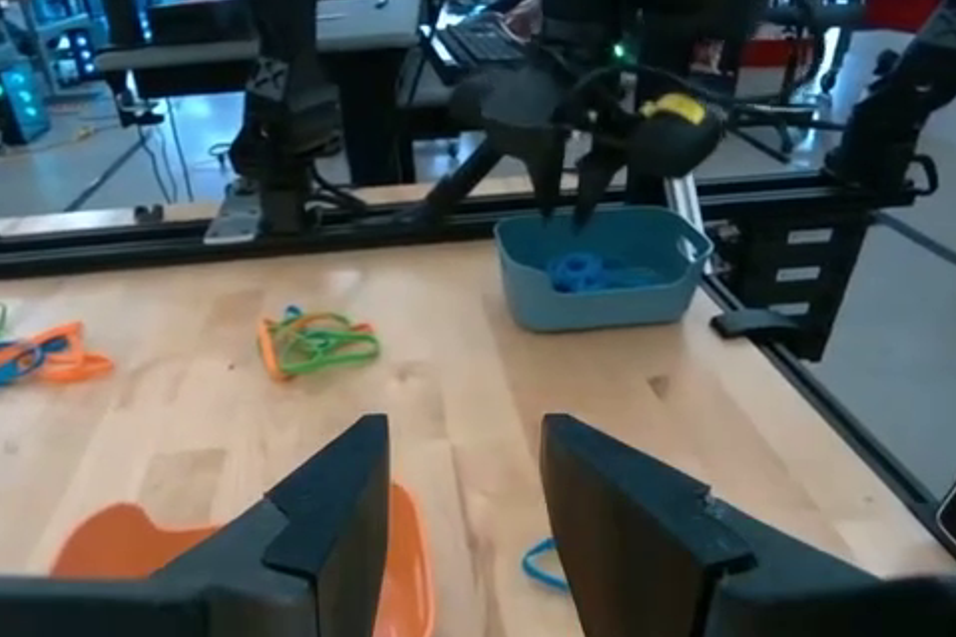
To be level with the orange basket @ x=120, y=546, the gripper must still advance 148 millimeters.
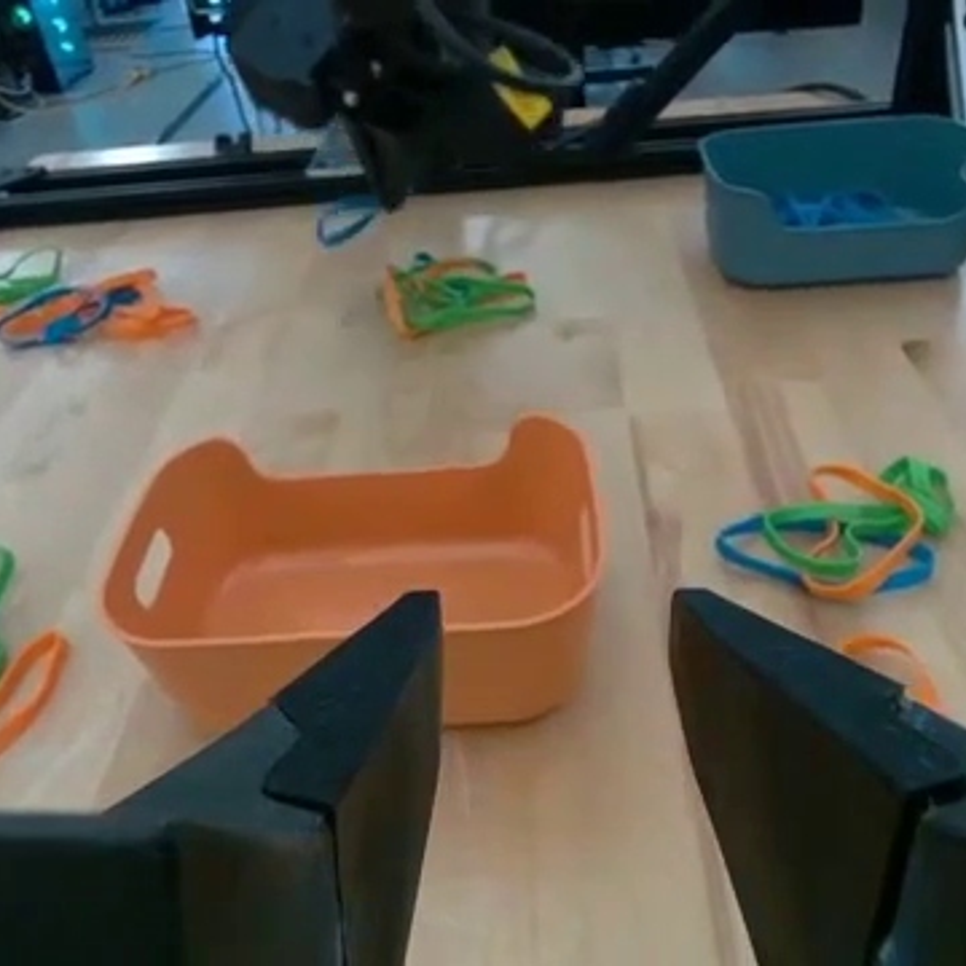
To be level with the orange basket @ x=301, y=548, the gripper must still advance 220 millimeters.
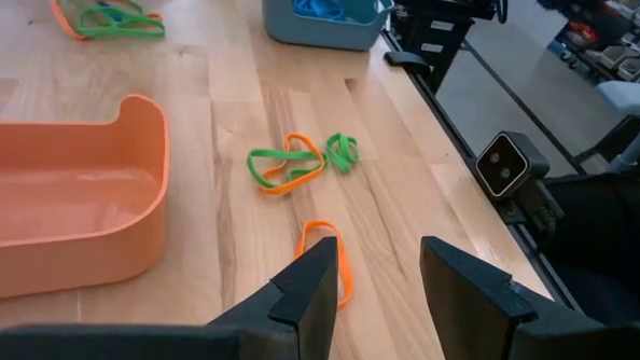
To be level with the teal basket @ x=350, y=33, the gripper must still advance 360 millimeters.
